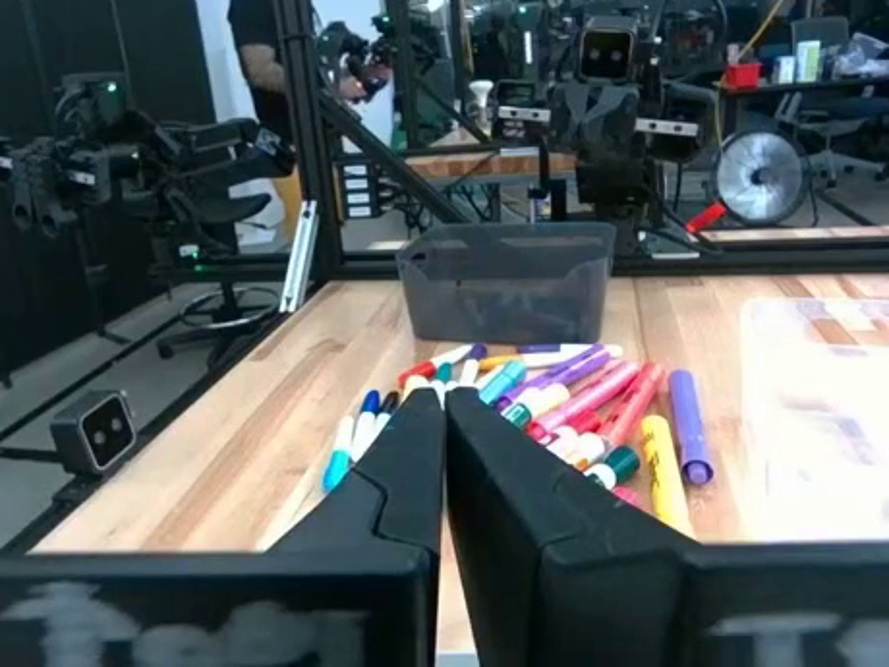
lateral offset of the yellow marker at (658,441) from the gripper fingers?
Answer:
15.6 centimeters to the right
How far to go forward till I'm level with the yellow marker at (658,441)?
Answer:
24.3 centimeters
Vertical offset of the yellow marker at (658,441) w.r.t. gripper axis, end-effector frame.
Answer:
15.8 centimeters down
